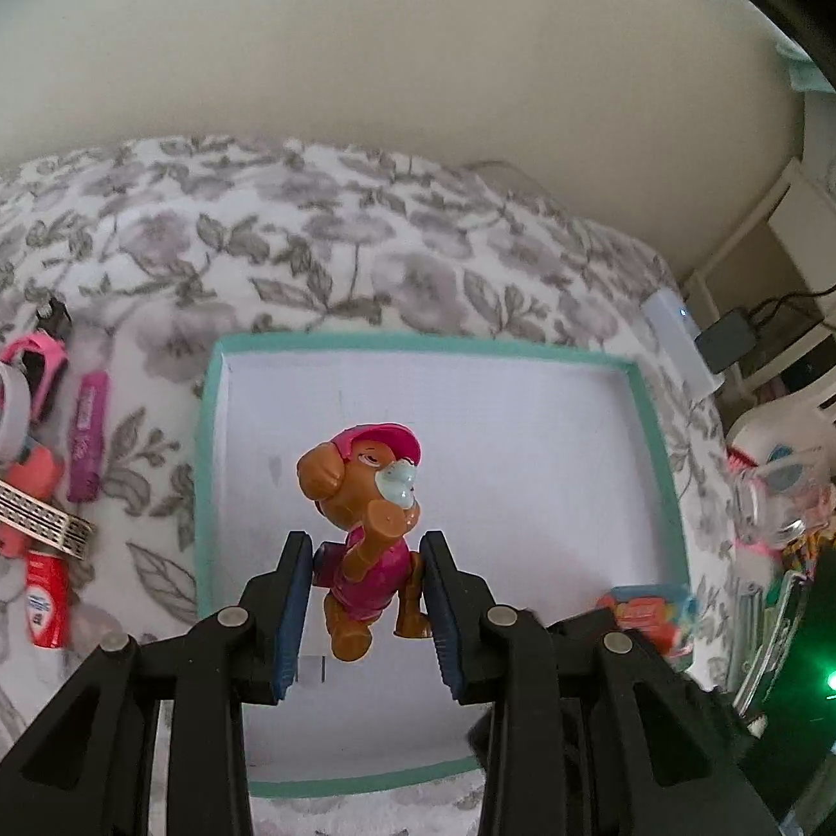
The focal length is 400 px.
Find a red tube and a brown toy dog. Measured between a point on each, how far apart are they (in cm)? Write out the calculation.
Red tube: pixel (45, 605), depth ≈ 14.4 cm
Brown toy dog: pixel (364, 502), depth ≈ 11.2 cm
Gap in the image plane ≈ 17.9 cm
Depth gap = 14.4 − 11.2 = 3.2 cm
Straight-line distance = √(gap in the image plane² + depth gap²) = √(17.9² + 3.2²) = 18.2 cm
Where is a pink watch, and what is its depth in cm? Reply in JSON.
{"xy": [36, 367], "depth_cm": 18.0}
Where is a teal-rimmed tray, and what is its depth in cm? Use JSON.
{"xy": [206, 463], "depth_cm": 17.6}
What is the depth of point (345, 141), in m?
0.35
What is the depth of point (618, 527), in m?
0.22
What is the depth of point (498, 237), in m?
0.31
